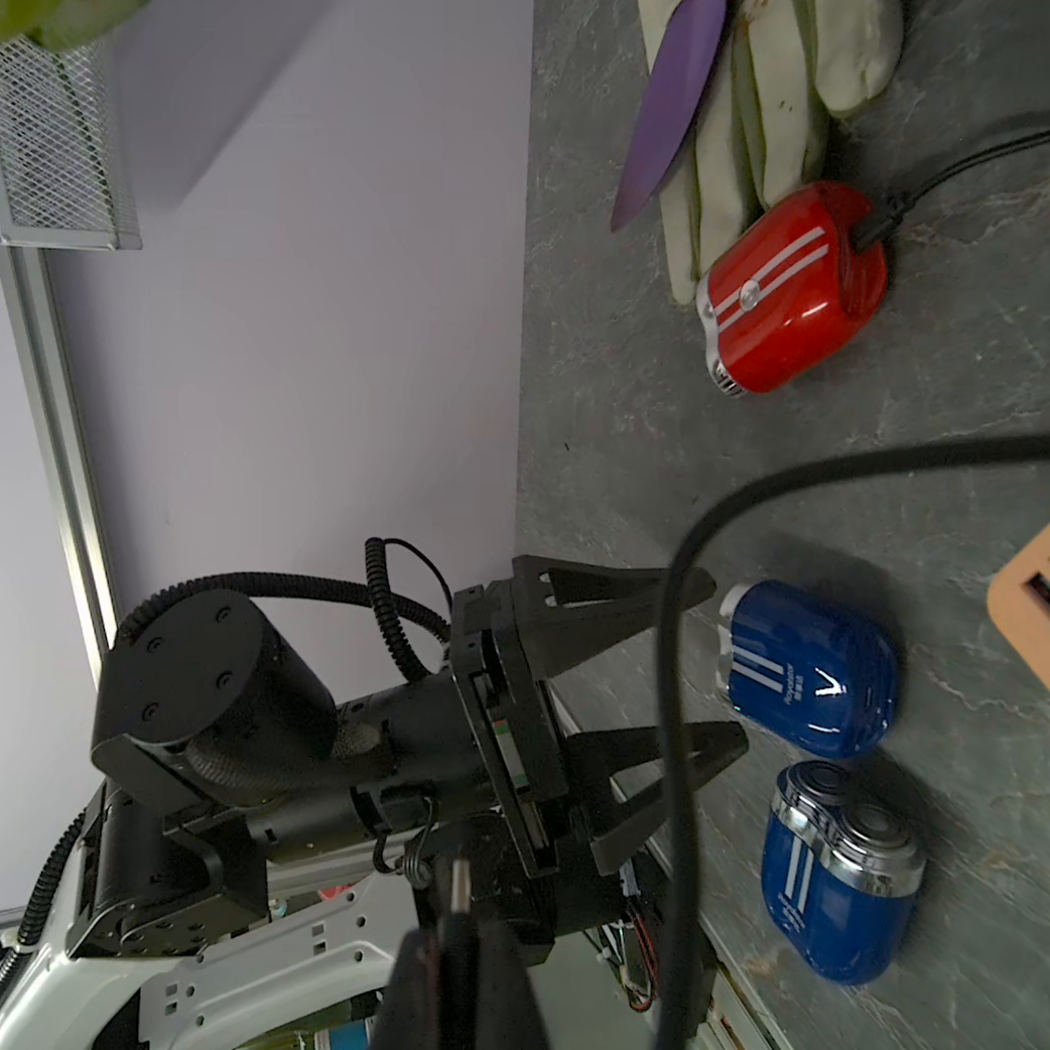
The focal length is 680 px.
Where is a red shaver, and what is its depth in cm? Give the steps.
Location: (788, 295)
Opposite edges: (742, 235), (841, 346)
Span in the image = sqrt((841 - 742)^2 + (346 - 235)^2) = 149 px
Physical span: about 5.3 cm
Distance from the camera = focal length * physical span / span in the image = 680 * 5.3 / 149 = 24.2 cm
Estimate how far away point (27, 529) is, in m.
0.586
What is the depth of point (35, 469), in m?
0.568
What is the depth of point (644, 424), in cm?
39.3
